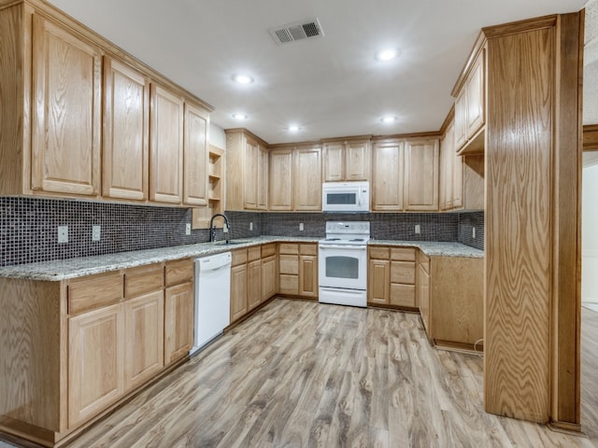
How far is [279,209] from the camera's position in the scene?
4676mm

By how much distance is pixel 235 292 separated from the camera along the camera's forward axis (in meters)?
3.25

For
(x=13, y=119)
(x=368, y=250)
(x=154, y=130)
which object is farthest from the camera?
(x=368, y=250)

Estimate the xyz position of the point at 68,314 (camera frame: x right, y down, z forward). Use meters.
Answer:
(-1.22, 0.48, 1.52)

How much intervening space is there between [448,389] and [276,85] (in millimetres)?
2813

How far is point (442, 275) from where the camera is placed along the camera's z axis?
8.98 feet

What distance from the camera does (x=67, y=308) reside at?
4.98 feet

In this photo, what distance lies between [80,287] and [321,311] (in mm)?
2839

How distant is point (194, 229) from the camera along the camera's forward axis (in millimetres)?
3443

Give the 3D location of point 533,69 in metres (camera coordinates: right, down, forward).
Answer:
(1.41, -0.93, 1.74)

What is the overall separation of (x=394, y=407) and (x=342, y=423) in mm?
393

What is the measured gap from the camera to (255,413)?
5.98ft

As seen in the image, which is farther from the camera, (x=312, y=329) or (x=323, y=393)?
(x=312, y=329)

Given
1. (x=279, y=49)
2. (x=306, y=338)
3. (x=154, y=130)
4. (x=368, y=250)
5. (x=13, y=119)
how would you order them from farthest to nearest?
1. (x=368, y=250)
2. (x=306, y=338)
3. (x=154, y=130)
4. (x=279, y=49)
5. (x=13, y=119)

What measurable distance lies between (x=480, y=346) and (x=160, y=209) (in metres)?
3.33

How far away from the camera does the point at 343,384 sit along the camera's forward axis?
2145mm

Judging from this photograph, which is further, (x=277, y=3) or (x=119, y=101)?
(x=119, y=101)

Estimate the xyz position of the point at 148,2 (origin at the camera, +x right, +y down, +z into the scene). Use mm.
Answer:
(-838, -1232, 1598)

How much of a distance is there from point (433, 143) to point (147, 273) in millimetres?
3829

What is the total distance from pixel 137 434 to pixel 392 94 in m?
3.25

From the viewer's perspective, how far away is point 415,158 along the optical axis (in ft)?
13.4

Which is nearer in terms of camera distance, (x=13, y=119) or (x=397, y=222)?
(x=13, y=119)

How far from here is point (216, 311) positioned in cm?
283
